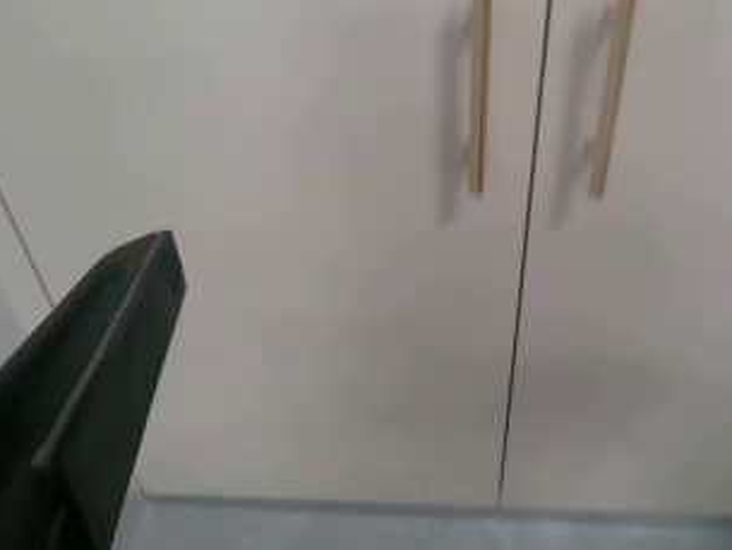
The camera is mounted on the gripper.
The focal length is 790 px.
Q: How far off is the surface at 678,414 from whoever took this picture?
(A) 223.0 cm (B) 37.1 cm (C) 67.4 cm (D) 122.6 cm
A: (C)
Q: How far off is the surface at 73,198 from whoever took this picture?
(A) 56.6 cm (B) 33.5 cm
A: (A)
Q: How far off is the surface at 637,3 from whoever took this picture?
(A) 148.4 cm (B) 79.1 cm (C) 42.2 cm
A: (C)
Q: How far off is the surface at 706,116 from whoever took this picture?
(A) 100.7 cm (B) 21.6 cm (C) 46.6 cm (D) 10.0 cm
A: (C)
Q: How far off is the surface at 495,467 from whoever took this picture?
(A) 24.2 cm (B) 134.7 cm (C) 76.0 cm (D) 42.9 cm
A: (C)
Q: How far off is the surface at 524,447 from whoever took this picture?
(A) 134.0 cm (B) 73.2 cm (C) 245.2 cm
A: (B)
